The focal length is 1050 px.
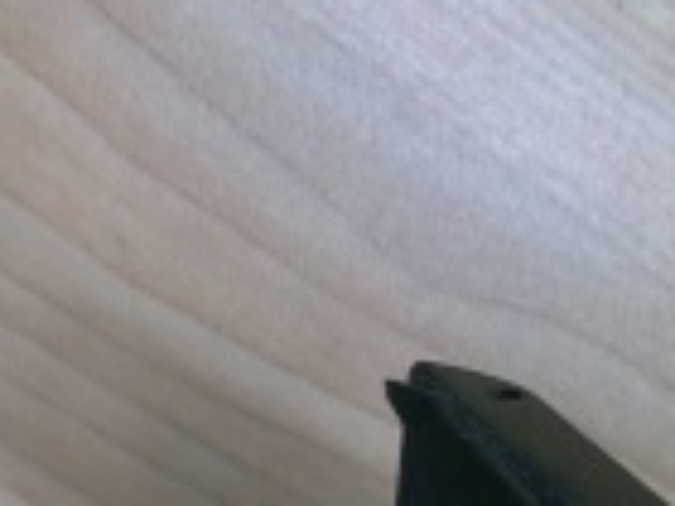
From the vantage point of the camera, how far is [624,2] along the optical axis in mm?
159

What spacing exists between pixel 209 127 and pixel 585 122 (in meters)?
0.051

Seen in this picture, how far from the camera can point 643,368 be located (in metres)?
0.155

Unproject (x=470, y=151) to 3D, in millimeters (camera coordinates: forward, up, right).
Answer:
(153, 13, 17)

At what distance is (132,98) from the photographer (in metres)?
0.144

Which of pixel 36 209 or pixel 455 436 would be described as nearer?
pixel 455 436

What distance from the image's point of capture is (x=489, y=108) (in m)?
0.154

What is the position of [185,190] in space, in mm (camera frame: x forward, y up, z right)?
(144, 9, -21)

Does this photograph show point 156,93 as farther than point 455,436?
Yes

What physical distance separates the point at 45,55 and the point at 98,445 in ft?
0.177

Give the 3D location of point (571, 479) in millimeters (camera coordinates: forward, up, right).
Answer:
(81, -17, 17)

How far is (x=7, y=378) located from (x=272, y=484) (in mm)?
39

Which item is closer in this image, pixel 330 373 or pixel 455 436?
pixel 455 436

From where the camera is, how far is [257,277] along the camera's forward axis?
14.5cm

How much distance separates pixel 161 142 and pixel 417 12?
3.9cm

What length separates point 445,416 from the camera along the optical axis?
94mm

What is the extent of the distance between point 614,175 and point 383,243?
0.108ft

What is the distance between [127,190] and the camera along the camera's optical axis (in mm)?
142

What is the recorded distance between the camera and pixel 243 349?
14.4cm

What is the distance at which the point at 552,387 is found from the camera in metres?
0.152

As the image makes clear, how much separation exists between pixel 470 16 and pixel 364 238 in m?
0.034
